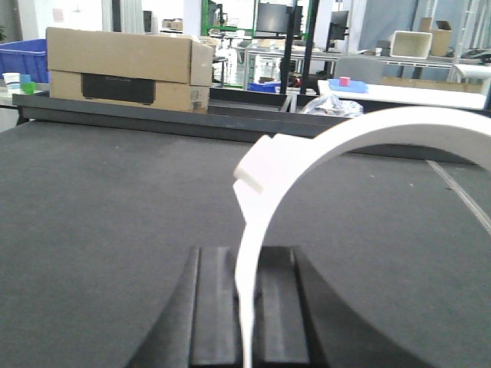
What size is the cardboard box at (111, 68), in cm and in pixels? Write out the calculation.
Real span ≈ 50.2 cm
Edges: (48, 63), (211, 76)
Span in pixels = √((211 − 48)² + (76 − 63)²) = 164 px
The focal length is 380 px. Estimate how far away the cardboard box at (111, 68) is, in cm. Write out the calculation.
Distance = focal length × real span ÷ span in pixels = 380 × 50.2 ÷ 164 = 116.3 cm
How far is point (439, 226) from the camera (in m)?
0.75
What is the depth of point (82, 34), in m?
1.14
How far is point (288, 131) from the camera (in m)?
1.12
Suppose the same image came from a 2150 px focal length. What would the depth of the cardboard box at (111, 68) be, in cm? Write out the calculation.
Distance = focal length × real span ÷ span in pixels = 2150 × 50.2 ÷ 164 = 658.1 cm
